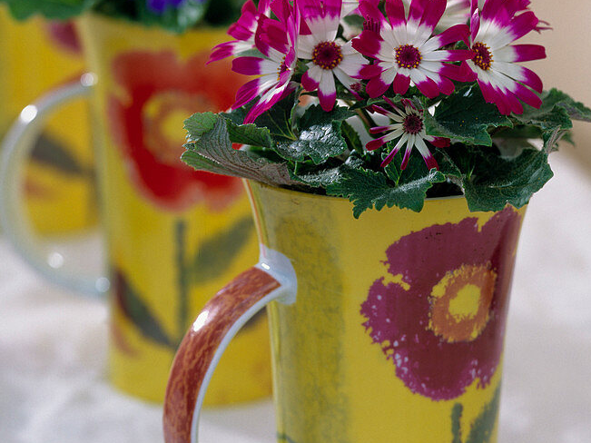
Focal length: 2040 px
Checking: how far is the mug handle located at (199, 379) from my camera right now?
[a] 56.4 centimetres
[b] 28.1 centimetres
[a]
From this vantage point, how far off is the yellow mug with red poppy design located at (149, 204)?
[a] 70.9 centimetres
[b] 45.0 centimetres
[a]
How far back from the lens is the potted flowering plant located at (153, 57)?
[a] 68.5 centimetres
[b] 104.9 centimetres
[a]
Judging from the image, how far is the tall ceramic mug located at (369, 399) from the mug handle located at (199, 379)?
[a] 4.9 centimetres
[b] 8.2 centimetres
[a]
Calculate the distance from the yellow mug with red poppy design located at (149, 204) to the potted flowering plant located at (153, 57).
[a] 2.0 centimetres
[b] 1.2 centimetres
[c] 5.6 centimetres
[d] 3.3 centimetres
[c]
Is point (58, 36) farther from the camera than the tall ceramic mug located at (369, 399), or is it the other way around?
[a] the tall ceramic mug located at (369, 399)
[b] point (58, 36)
[b]
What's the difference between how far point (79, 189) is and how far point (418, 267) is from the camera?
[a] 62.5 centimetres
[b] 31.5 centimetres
[b]
